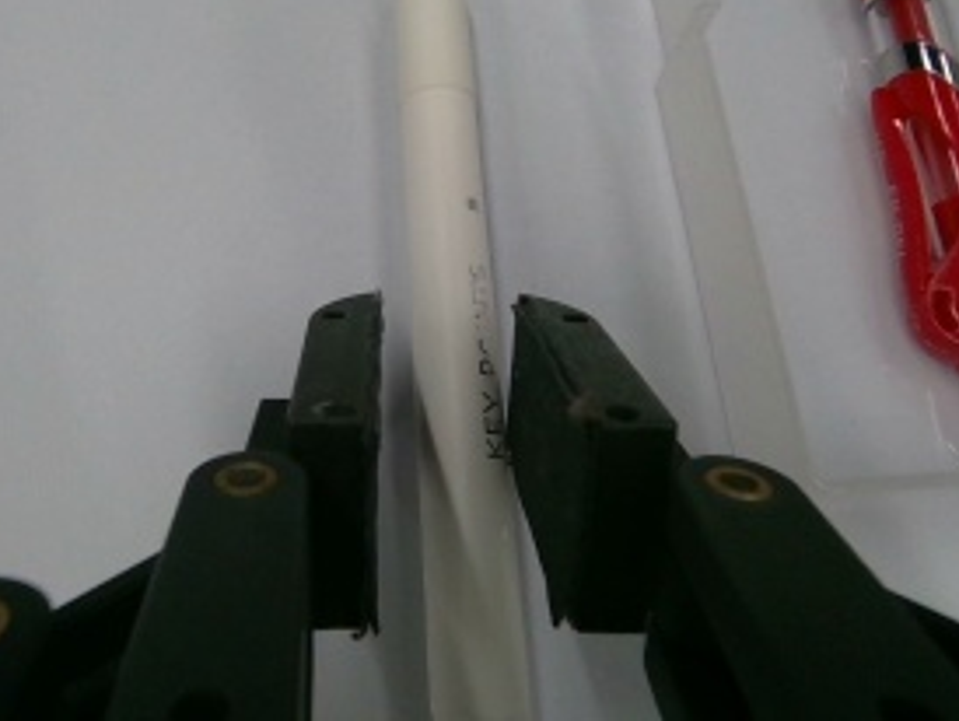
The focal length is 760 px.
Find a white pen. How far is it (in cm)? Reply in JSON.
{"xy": [470, 547], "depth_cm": 10.1}
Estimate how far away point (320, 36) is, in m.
0.137
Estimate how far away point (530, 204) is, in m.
0.127
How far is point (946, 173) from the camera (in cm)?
11.9
